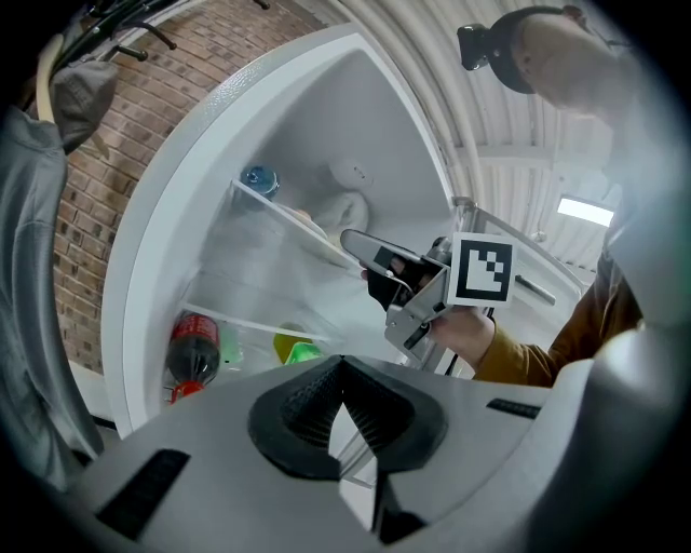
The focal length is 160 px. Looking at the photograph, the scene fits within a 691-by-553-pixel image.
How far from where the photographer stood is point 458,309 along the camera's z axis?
15.6 centimetres

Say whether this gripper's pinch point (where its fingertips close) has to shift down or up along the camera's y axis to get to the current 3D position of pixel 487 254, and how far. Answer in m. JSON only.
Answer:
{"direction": "up", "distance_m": 0.072}

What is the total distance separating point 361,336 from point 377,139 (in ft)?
1.54

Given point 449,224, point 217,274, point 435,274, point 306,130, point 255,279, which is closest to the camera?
point 435,274

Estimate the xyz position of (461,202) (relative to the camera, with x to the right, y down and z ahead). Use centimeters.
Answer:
(31.5, -19.8, 35.6)

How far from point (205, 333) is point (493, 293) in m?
0.44

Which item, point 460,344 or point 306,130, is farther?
point 306,130

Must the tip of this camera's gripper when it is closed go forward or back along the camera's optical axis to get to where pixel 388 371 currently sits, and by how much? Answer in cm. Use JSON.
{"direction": "back", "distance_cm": 2.5}

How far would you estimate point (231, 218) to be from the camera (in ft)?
1.35

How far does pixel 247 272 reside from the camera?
0.48m

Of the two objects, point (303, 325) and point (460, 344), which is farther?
point (303, 325)

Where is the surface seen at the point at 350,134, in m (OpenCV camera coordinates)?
(0.015, -0.291, 0.270)

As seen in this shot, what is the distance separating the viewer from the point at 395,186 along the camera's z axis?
0.37 metres

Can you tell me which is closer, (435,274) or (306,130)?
(435,274)

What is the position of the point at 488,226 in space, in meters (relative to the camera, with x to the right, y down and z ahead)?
(0.356, -0.123, 0.310)

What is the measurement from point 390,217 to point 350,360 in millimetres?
484

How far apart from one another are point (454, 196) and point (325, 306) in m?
0.52

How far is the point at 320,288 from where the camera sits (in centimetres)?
61.7

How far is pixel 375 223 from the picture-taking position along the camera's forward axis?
1.734 feet

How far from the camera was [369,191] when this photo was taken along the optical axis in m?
0.43

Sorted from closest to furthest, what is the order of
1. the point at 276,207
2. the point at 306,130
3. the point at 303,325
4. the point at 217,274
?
the point at 276,207 → the point at 306,130 → the point at 217,274 → the point at 303,325

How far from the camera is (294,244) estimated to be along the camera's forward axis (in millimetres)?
566

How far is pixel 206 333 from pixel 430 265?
0.39m

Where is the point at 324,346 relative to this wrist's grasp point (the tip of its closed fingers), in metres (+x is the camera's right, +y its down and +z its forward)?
(-0.069, 0.175, 0.395)

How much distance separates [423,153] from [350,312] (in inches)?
17.37

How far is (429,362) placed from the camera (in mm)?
300

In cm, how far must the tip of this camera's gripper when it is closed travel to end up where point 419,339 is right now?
10.3
